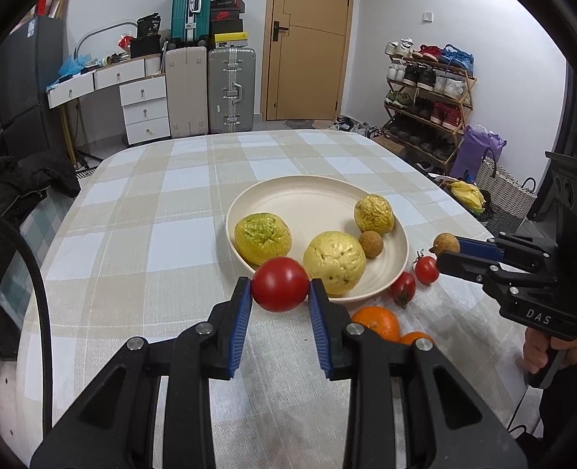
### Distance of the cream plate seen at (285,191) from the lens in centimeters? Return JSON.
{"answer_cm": 35.1}

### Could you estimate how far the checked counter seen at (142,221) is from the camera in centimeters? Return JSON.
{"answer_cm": 28.7}

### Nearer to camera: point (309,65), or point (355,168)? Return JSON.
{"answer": "point (355,168)"}

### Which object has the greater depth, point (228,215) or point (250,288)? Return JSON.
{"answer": "point (228,215)"}

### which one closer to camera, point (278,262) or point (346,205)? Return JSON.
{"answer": "point (278,262)"}

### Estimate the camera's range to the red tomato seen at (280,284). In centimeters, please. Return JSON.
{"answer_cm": 11.7}

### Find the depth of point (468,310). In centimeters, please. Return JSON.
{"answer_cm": 21.7}

